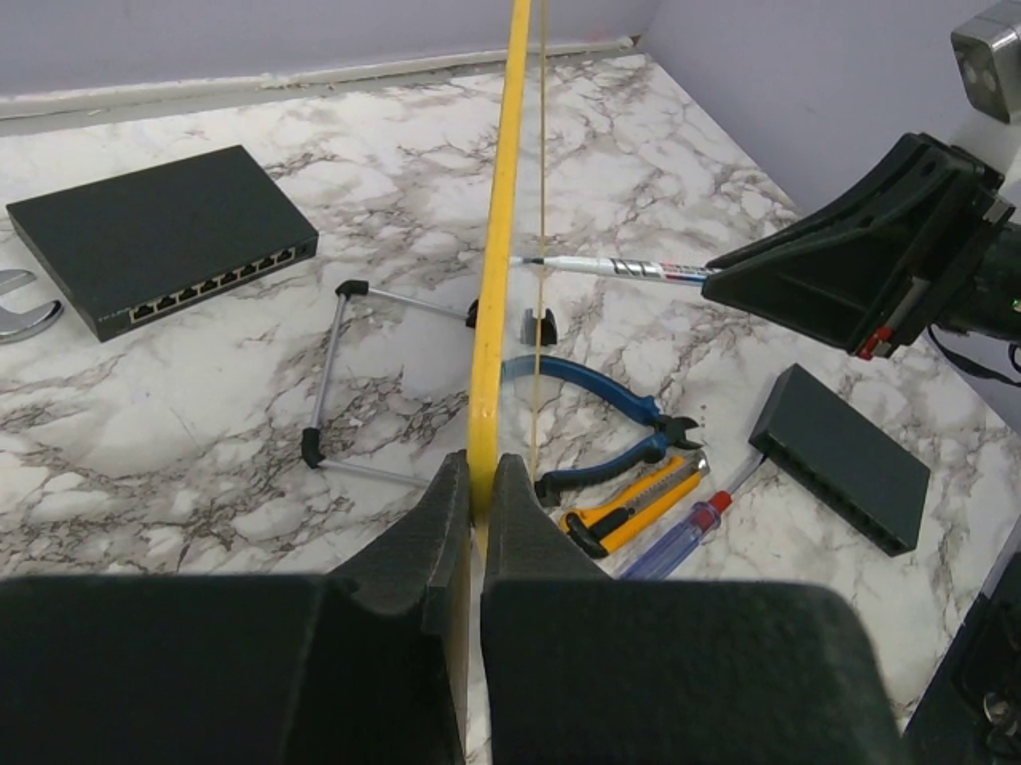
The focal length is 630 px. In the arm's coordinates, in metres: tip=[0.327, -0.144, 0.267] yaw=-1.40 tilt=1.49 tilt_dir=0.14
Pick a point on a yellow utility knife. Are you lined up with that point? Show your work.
Yellow utility knife: at (600, 529)
Where the gripper would land if lowered vertically: (487, 469)
Offset right in the image ≈ 0.149 m
Offset up in the image ≈ 0.093 m (as if seen from straight overhead; perspective puts the point's pixel below the landing spot)
Image right, in the arm's axes = (cos(yaw), sin(yaw)) = (cos(-1.40), sin(-1.40)) = (0.170, -0.985)
Image up, in the arm's axes = (-sin(yaw), cos(yaw)) = (0.985, 0.170)
Move = offset right × image right + offset up × image up = 0.149 × (0.170, -0.985) + 0.093 × (0.985, 0.170) = (0.117, -0.131) m
Target = tip + move = (0.327, -0.144) + (0.117, -0.131) = (0.444, -0.275) m
Length of the move = √(0.117² + (-0.131)²) = 0.176 m
Lined up (within 0.02 m)? 0.176 ≥ 0.02, so no
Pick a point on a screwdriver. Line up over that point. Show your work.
Screwdriver: at (675, 545)
Where the gripper would land if lowered vertically: (487, 469)
Offset right in the image ≈ 0.212 m
Offset up in the image ≈ 0.092 m (as if seen from straight overhead; perspective puts the point's pixel below the landing spot)
Image right, in the arm's axes = (cos(yaw), sin(yaw)) = (cos(-1.40), sin(-1.40)) = (0.170, -0.985)
Image up, in the arm's axes = (-sin(yaw), cos(yaw)) = (0.985, 0.170)
Move = offset right × image right + offset up × image up = 0.212 × (0.170, -0.985) + 0.092 × (0.985, 0.170) = (0.127, -0.193) m
Target = tip + move = (0.327, -0.144) + (0.127, -0.193) = (0.454, -0.337) m
Length of the move = √(0.127² + (-0.193)²) = 0.231 m
Lined up before moving (within 0.02 m)? 0.231 ≥ 0.02, so no
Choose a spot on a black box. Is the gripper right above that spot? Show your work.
Black box: at (139, 246)
Where the gripper would land if lowered vertically: (487, 469)
Offset right in the image ≈ -0.174 m
Offset up in the image ≈ 0.236 m
Image right, in the arm's axes = (cos(yaw), sin(yaw)) = (cos(-1.40), sin(-1.40)) = (0.170, -0.985)
Image up, in the arm's axes = (-sin(yaw), cos(yaw)) = (0.985, 0.170)
Move = offset right × image right + offset up × image up = -0.174 × (0.170, -0.985) + 0.236 × (0.985, 0.170) = (0.203, 0.212) m
Target = tip + move = (0.327, -0.144) + (0.203, 0.212) = (0.530, 0.068) m
Length of the move = √(0.203² + 0.212²) = 0.294 m
Lined up (within 0.02 m)? 0.294 ≥ 0.02, so no
